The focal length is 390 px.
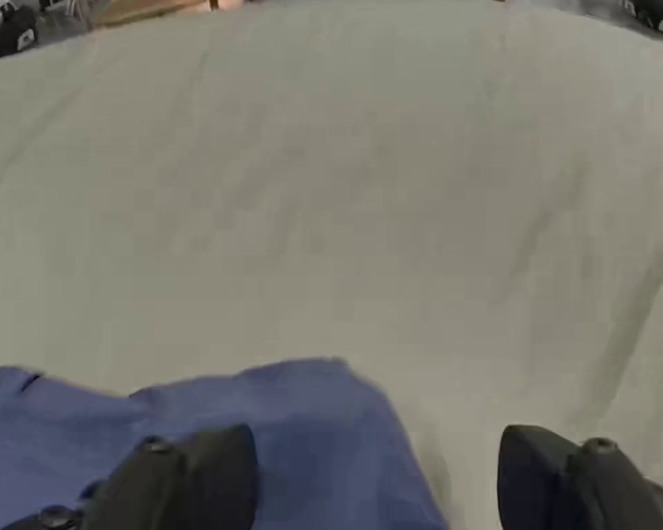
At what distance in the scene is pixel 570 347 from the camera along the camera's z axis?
0.18 m

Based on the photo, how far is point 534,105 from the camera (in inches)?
12.25

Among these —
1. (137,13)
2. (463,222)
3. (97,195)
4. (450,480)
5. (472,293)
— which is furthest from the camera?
(137,13)

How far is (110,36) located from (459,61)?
22.55 inches

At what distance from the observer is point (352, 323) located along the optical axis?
0.20 m

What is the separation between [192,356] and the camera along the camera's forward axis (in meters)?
0.19

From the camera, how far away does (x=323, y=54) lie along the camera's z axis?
385 millimetres

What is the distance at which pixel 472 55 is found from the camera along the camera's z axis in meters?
0.38

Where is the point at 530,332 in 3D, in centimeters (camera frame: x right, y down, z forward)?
(10.3, 3.6, 18.4)

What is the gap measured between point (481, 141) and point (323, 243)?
0.15 meters

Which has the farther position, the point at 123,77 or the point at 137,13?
the point at 137,13

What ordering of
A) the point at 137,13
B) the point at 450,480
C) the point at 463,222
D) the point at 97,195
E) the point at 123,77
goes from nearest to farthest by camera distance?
the point at 450,480 → the point at 463,222 → the point at 97,195 → the point at 123,77 → the point at 137,13

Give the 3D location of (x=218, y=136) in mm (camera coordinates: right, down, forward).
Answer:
(-93, -102, 299)

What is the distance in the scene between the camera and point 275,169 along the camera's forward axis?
0.27m

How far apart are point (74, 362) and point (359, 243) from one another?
181mm

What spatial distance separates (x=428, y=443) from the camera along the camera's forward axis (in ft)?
0.52

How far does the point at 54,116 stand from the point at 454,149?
1.427 feet

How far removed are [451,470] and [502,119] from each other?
27.6 cm

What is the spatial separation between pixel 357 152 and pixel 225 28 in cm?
35.4

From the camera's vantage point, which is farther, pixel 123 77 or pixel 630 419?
pixel 123 77

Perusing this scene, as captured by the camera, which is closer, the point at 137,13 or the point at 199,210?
the point at 199,210

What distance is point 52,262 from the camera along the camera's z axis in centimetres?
23.5

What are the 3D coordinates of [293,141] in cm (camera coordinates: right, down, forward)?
(-3.0, -9.4, 28.9)
